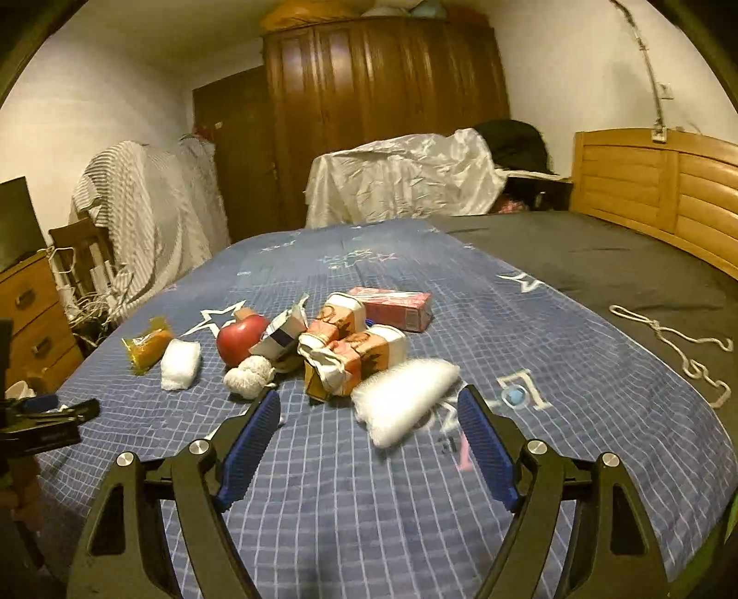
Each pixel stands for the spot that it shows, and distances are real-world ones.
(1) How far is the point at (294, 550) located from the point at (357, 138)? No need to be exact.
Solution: 2.25 meters
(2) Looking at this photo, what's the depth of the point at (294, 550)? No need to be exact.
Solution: 0.11 meters
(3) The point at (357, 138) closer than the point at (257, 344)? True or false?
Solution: false
